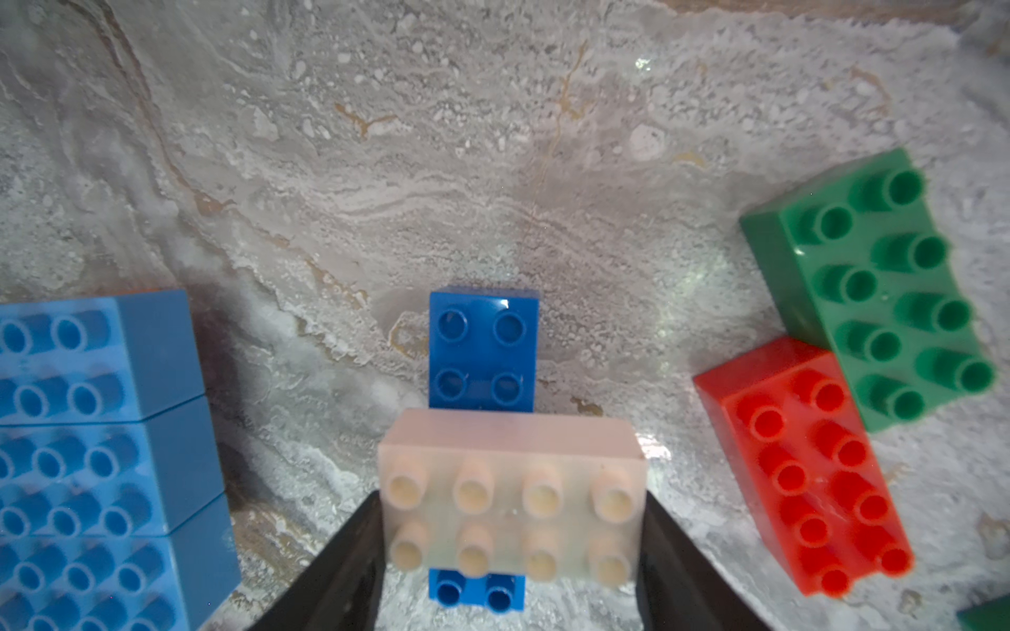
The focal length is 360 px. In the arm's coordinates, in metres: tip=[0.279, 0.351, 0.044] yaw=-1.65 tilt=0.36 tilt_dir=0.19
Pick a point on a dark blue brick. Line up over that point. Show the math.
Dark blue brick: pixel (482, 350)
Going straight down, the gripper lands at: (507, 511)
Gap right in the picture ≈ -0.009 m
Gap up in the picture ≈ 0.038 m
Picture right, in the arm's axes = (cos(yaw), sin(yaw)) = (cos(-1.65), sin(-1.65)) = (-0.079, -0.997)
Picture up, in the arm's axes = (-sin(yaw), cos(yaw)) = (0.997, -0.079)
Move = gap right · picture right + gap up · picture up = -0.009 · (-0.079, -0.997) + 0.038 · (0.997, -0.079) = (0.039, 0.006) m
Goal = tip + move = (0.279, 0.351) + (0.039, 0.006) = (0.318, 0.357) m
Length of the move = √(0.039² + 0.006²) = 0.039 m
Lined up to begin with (within 0.02 m)? 0.039 ≥ 0.02, so no
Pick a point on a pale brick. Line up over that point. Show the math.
Pale brick: pixel (512, 481)
Going straight down, the gripper lands at: (507, 511)
Gap right in the picture ≈ 0.002 m
Gap up in the picture ≈ 0.014 m
Picture right, in the arm's axes = (cos(yaw), sin(yaw)) = (cos(-1.65), sin(-1.65)) = (-0.079, -0.997)
Picture up, in the arm's axes = (-sin(yaw), cos(yaw)) = (0.997, -0.079)
Move = gap right · picture right + gap up · picture up = 0.002 · (-0.079, -0.997) + 0.014 · (0.997, -0.079) = (0.014, -0.003) m
Goal = tip + move = (0.279, 0.351) + (0.014, -0.003) = (0.293, 0.348) m
Length of the move = √(0.014² + (-0.003)²) = 0.014 m
Lined up to begin with (within 0.02 m)? 0.014 < 0.02, so yes
